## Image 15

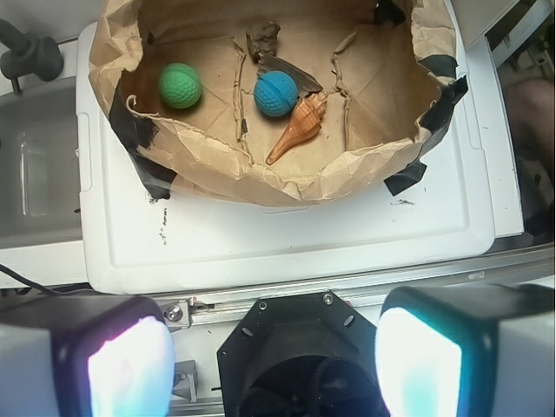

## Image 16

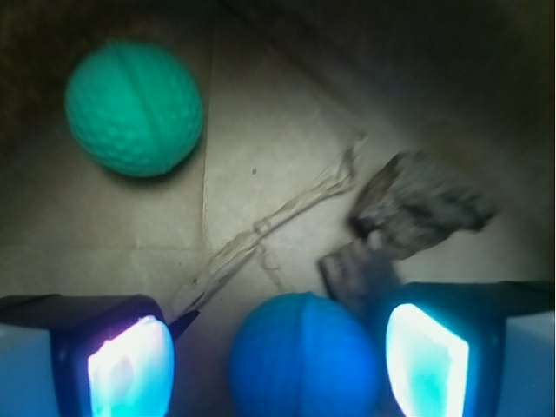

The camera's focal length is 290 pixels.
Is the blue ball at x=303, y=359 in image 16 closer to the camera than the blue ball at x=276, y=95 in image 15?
Yes
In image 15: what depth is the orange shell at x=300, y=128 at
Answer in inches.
10.6 inches
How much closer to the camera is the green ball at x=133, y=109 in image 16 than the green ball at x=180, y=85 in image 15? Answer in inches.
7.1 inches
